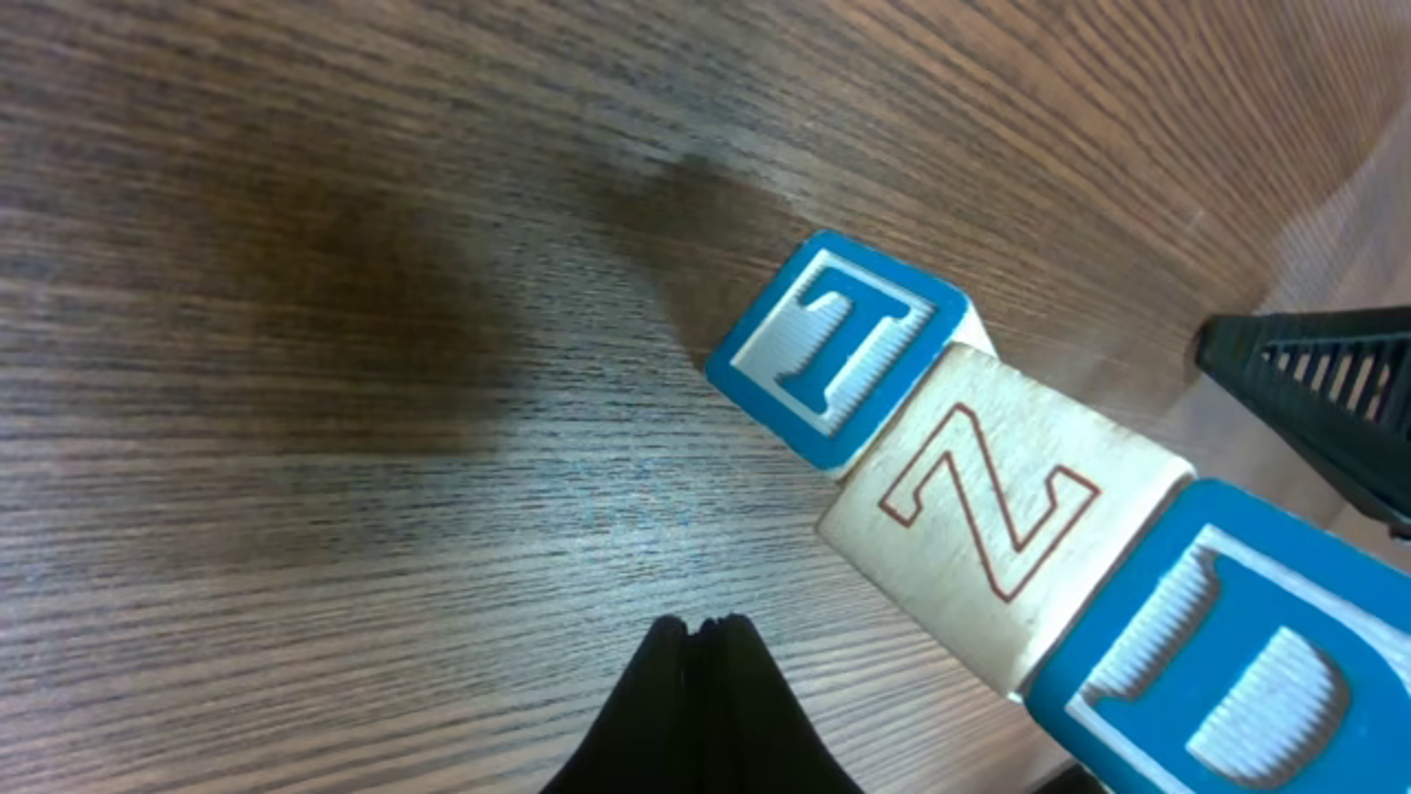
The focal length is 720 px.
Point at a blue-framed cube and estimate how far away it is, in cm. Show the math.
Position in the image: (821, 362)
Edges: (782, 440), (919, 270)
Apparent size = √((919 - 782)² + (440 - 270)²) = 218 px
Physical size ≈ 2.9 cm
Distance = focal length · physical size / apparent size = 720 · 2.9 / 218 = 9.6 cm
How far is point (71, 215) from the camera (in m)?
0.060
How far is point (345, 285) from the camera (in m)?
0.075
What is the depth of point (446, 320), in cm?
8.4
